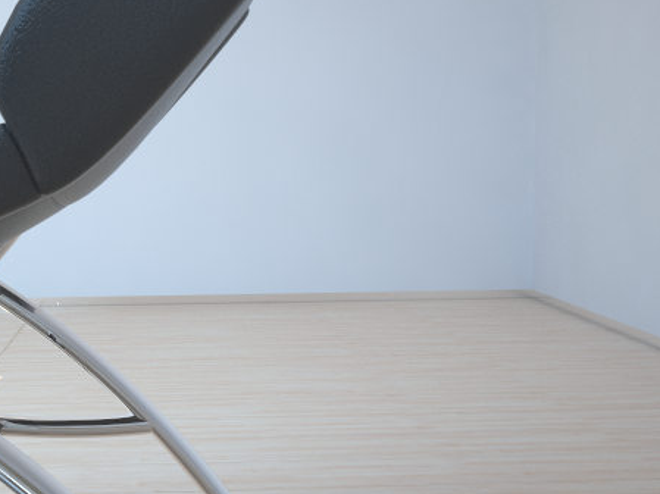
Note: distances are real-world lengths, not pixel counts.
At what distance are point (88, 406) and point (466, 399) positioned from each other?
1.06 m

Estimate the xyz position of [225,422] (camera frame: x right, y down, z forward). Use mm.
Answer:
(-272, 457, 3366)

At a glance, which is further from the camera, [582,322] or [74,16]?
[582,322]

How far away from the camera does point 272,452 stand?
3035 mm

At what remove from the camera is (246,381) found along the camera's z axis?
3974 millimetres

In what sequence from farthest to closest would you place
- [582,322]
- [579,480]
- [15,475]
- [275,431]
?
[582,322] > [275,431] > [579,480] > [15,475]

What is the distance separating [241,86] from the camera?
19.7 ft

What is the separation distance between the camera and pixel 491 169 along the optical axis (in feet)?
20.2

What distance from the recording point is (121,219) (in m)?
5.96

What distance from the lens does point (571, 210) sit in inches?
221

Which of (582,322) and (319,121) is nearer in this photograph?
(582,322)

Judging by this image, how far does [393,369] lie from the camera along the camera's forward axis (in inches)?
165

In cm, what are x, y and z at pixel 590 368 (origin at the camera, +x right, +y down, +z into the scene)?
(83, 39, 422)

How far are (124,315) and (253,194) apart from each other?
87 centimetres

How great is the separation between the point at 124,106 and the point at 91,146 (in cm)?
5

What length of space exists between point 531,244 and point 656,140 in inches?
63.4

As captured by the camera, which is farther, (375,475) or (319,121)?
(319,121)

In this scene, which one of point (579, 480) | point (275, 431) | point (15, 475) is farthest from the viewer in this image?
point (275, 431)

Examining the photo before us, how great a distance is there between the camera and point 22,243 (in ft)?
19.4

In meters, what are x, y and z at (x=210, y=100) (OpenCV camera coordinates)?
(-0.55, -0.67, 5.98)

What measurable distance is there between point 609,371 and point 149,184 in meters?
2.58

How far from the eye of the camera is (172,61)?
118cm

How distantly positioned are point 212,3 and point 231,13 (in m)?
0.03
